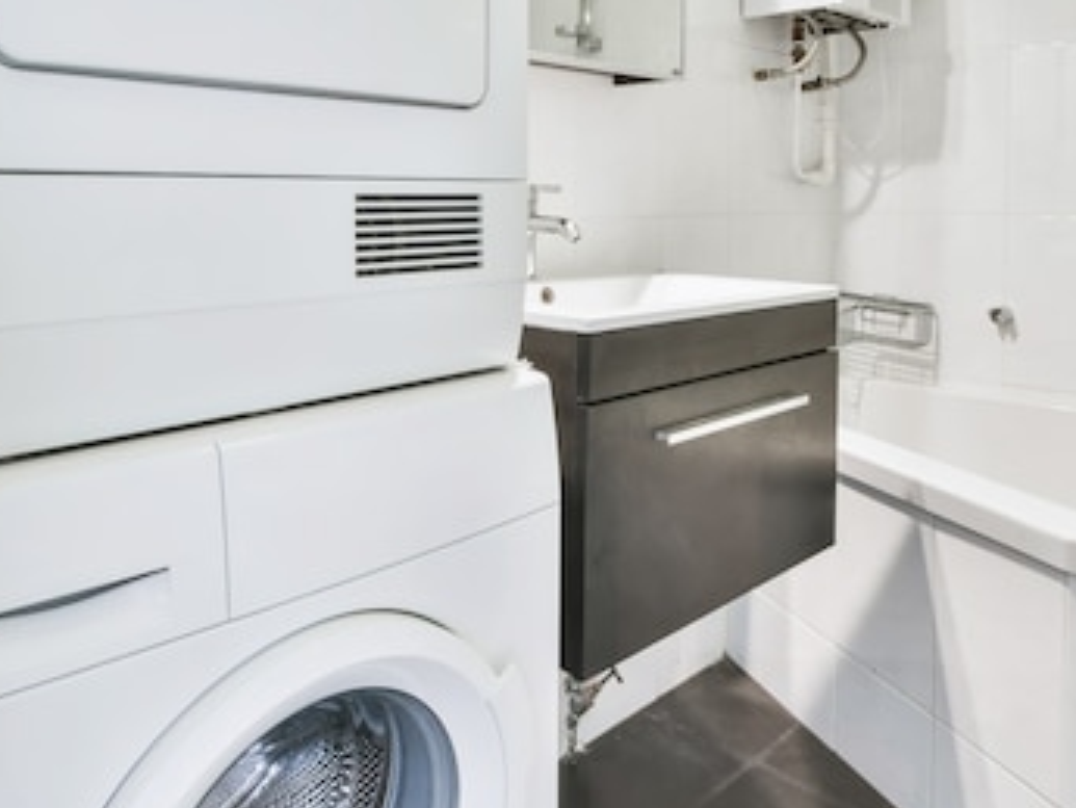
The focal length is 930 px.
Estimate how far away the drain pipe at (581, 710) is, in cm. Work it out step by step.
Edge pixels: (571, 677), (569, 759)
Actual size: about 15.5 cm
Size in pixels = sqrt((571 - 569)^2 + (759 - 677)^2) = 82 px
Depth = focal length * actual size / size in pixels = 930 * 15.5 / 82 = 175.8 cm
